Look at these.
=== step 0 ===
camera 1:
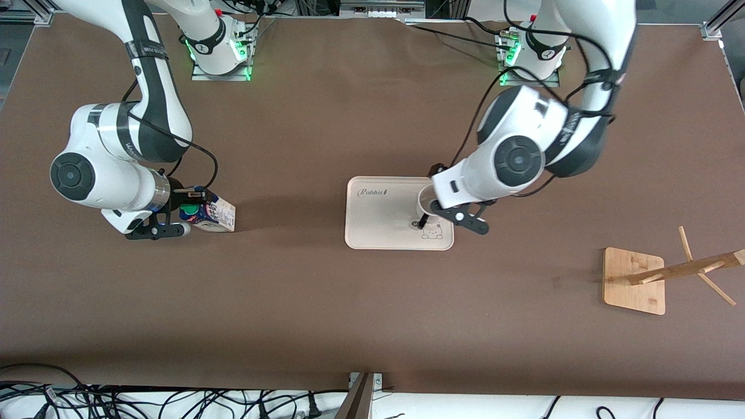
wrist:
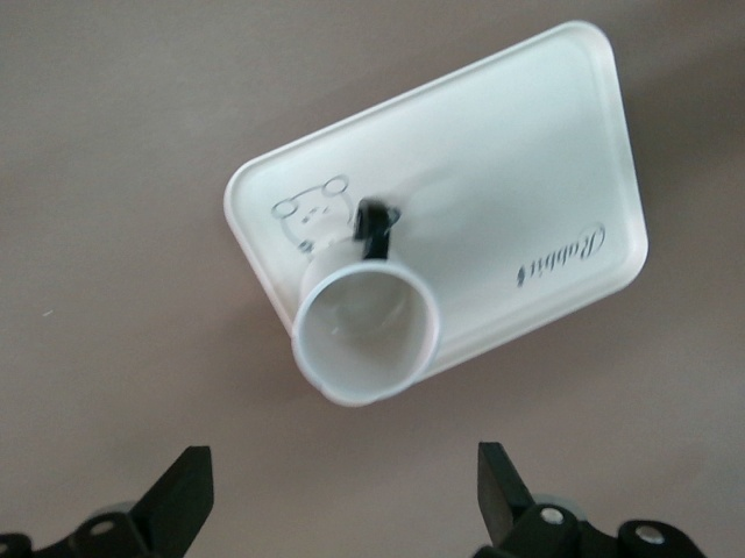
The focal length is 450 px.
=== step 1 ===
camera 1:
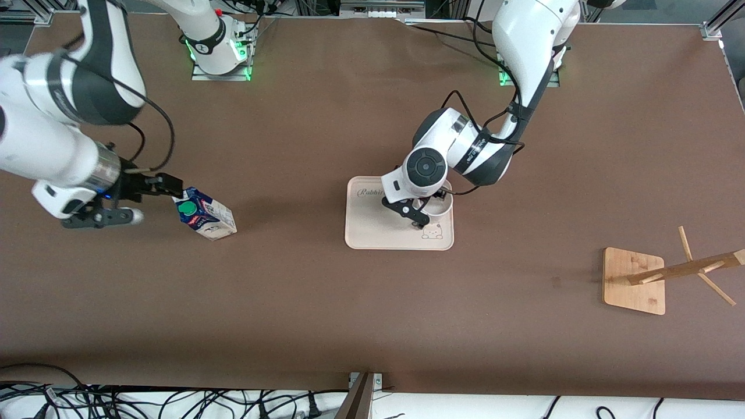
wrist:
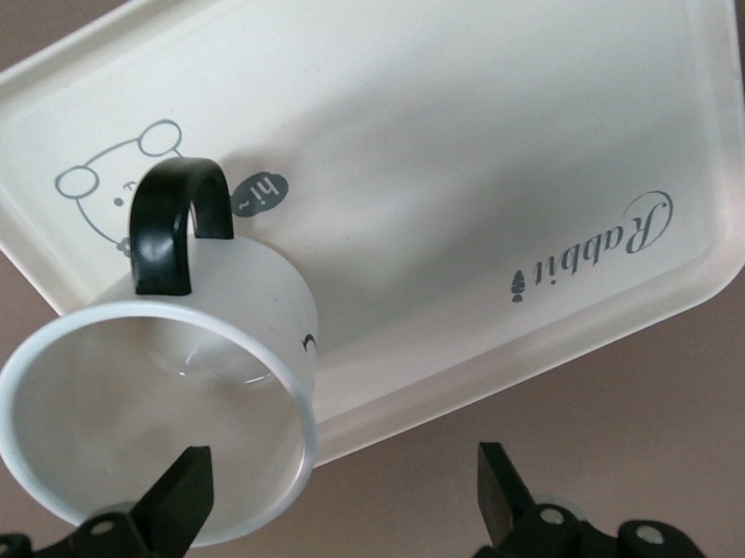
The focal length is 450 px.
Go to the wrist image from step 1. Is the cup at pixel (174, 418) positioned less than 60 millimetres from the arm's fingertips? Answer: No.
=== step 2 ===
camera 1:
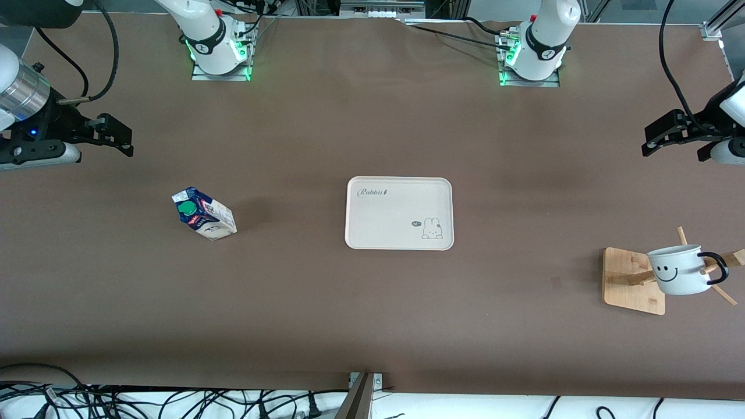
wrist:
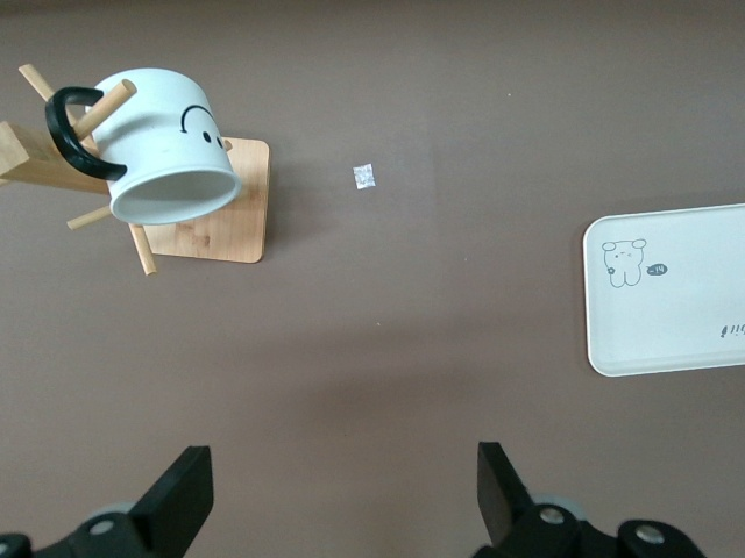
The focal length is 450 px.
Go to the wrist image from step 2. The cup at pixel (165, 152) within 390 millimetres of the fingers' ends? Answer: Yes.
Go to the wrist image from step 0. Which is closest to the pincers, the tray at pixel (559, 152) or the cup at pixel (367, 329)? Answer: The cup.
